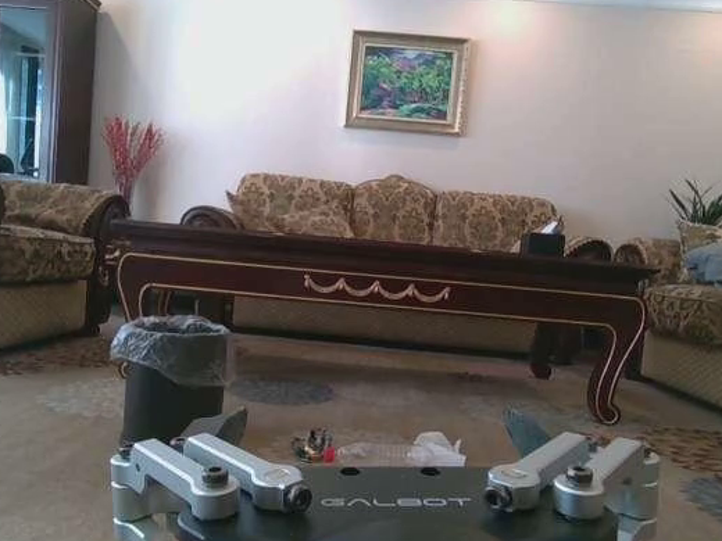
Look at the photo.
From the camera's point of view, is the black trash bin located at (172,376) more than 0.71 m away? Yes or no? Yes
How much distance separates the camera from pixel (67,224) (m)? ~2.29 m
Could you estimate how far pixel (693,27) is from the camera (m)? ~3.76 m
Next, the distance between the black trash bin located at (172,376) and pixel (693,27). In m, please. ~4.17 m
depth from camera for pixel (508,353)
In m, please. ~2.92 m
